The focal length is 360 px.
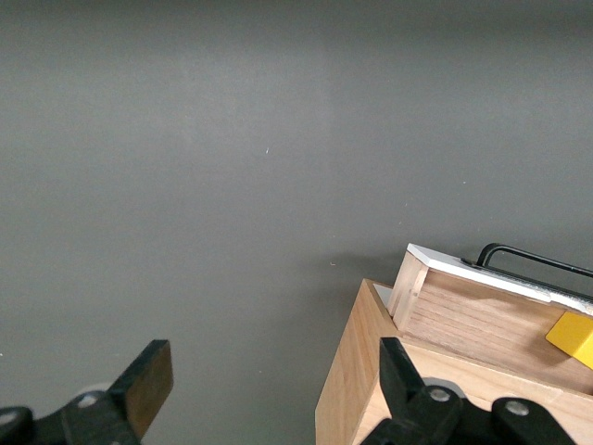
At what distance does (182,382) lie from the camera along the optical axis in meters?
0.622

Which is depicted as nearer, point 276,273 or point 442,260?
point 442,260

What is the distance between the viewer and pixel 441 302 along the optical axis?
0.451m

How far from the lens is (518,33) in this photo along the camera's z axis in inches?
20.12

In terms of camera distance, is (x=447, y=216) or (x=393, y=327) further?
(x=447, y=216)

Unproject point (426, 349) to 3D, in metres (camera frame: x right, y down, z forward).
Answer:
(0.133, 0.129, 0.373)

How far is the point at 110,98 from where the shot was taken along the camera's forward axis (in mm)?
541

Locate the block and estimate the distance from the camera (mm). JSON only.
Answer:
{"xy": [574, 336], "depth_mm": 427}

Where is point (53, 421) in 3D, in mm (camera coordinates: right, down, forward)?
(-71, 57, 103)

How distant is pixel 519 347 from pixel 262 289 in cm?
37.1

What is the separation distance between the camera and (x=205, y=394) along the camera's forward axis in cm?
62.5

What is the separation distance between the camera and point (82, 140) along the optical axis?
55.3 cm

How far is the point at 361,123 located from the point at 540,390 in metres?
0.400

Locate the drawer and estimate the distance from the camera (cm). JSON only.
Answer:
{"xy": [483, 314], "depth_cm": 45.2}

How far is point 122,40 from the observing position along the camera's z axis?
526mm

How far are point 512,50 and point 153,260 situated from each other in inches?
24.94

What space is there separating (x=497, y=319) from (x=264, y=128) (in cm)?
41.4

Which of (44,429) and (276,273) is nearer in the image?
(44,429)

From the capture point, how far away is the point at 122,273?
1.935 ft
